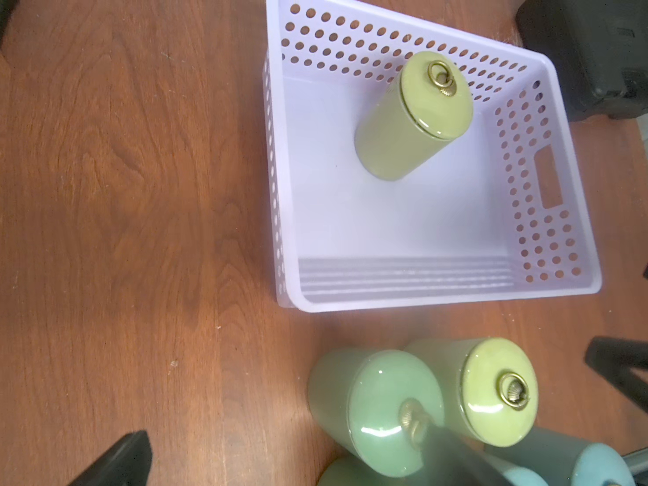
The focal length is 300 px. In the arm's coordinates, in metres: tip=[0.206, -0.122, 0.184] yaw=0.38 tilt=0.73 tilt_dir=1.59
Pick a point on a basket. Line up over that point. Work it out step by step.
Basket: at (479, 230)
Going straight down, the gripper lands at: (230, 373)
Offset right in the picture ≈ 0.300 m
Offset up in the picture ≈ 0.149 m
Picture right, in the arm's axes = (cos(yaw), sin(yaw)) = (cos(0.38), sin(0.38)) = (0.929, 0.371)
Picture up, in the arm's axes = (-sin(yaw), cos(yaw)) = (-0.371, 0.929)
Move = offset right × picture right + offset up × picture up = 0.300 × (0.929, 0.371) + 0.149 × (-0.371, 0.929) = (0.223, 0.250) m
Target = tip + move = (0.206, -0.122) + (0.223, 0.250) = (0.429, 0.128) m
Distance to move = √(0.223² + 0.250²) = 0.335 m
Lined up already (within 0.02 m)? 0.335 ≥ 0.02, so no
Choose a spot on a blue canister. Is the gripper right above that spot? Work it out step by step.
Blue canister: at (587, 476)
Going straight down, the gripper lands at: (230, 373)
Offset right in the picture ≈ 0.287 m
Offset up in the picture ≈ -0.078 m
Picture right, in the arm's axes = (cos(yaw), sin(yaw)) = (cos(0.38), sin(0.38)) = (0.929, 0.371)
Picture up, in the arm's axes = (-sin(yaw), cos(yaw)) = (-0.371, 0.929)
Move = offset right × picture right + offset up × picture up = 0.287 × (0.929, 0.371) + (-0.078) × (-0.371, 0.929) = (0.296, 0.034) m
Target = tip + move = (0.206, -0.122) + (0.296, 0.034) = (0.502, -0.088) m
Distance to move = √(0.296² + 0.034²) = 0.298 m
Lined up (within 0.02 m)? 0.298 ≥ 0.02, so no
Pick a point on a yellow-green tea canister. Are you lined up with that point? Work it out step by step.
Yellow-green tea canister: at (420, 116)
Going straight down, the gripper lands at: (230, 373)
Offset right in the picture ≈ 0.148 m
Offset up in the picture ≈ 0.206 m
Picture right, in the arm's axes = (cos(yaw), sin(yaw)) = (cos(0.38), sin(0.38)) = (0.929, 0.371)
Picture up, in the arm's axes = (-sin(yaw), cos(yaw)) = (-0.371, 0.929)
Move = offset right × picture right + offset up × picture up = 0.148 × (0.929, 0.371) + 0.206 × (-0.371, 0.929) = (0.061, 0.246) m
Target = tip + move = (0.206, -0.122) + (0.061, 0.246) = (0.267, 0.124) m
Distance to move = √(0.061² + 0.246²) = 0.253 m
Lined up (within 0.02 m)? 0.253 ≥ 0.02, so no
